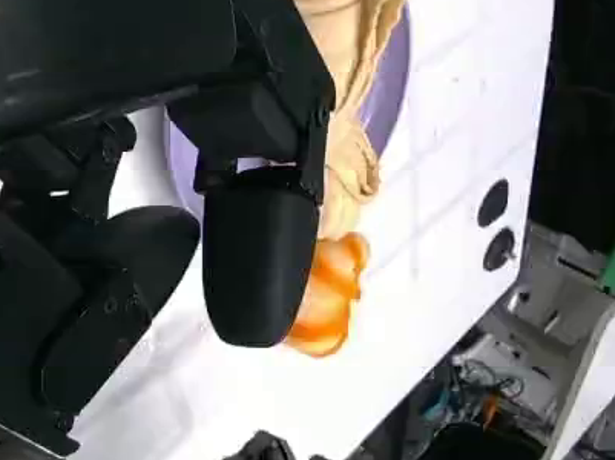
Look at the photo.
[INFO] true distance the plate at pixel <393, 82> to the towel at pixel <348, 20>: 12.5 centimetres
[INFO] closest between the plate at pixel <393, 82> and the towel at pixel <348, 20>: the towel
[INFO] pixel <465, 54> depth estimate: 52.2 centimetres
[INFO] measured depth of pixel <546, 206>: 105.1 centimetres
[INFO] d(pixel <465, 54>, pixel <393, 437>): 105.4 centimetres
